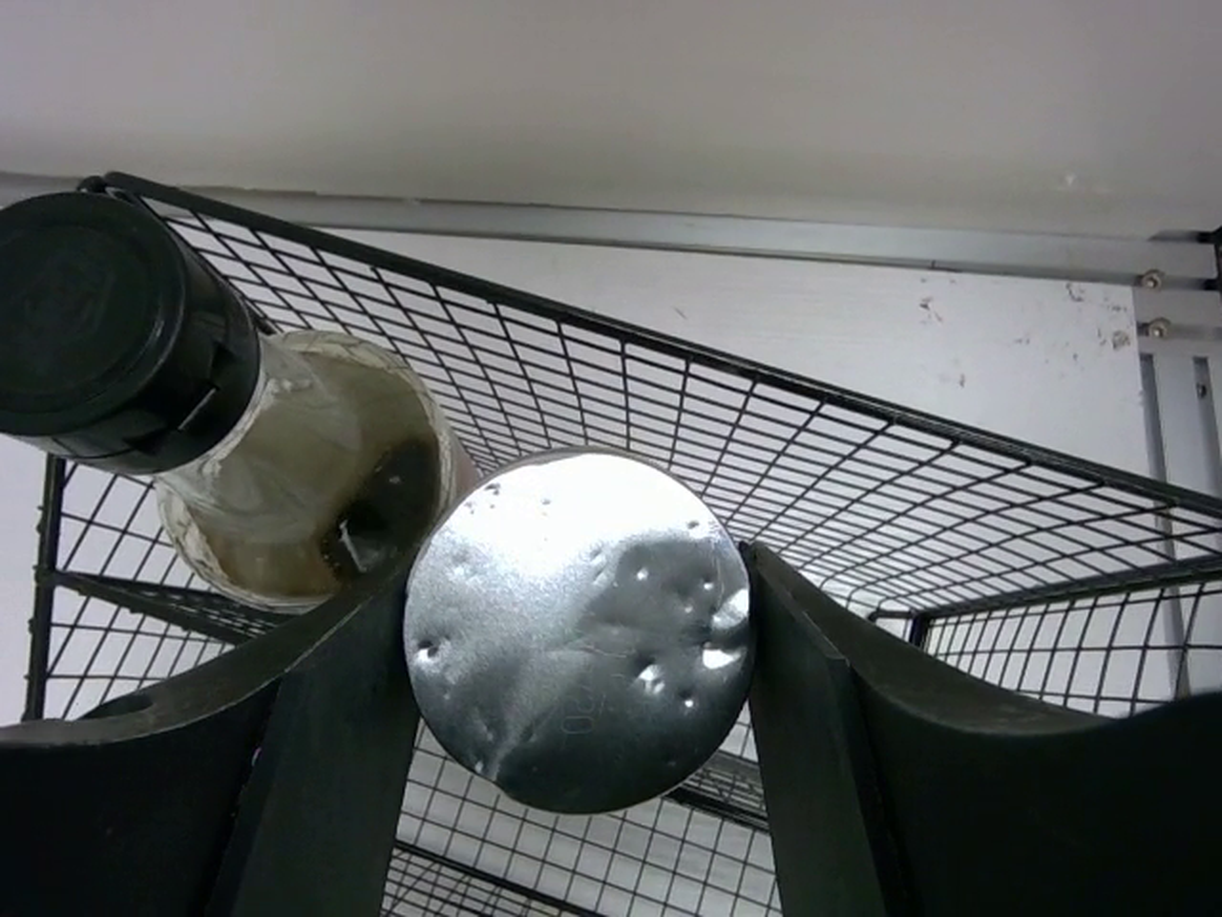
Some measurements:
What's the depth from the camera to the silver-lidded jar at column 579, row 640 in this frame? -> approximately 116 mm
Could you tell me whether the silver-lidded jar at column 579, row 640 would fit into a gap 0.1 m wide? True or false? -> true
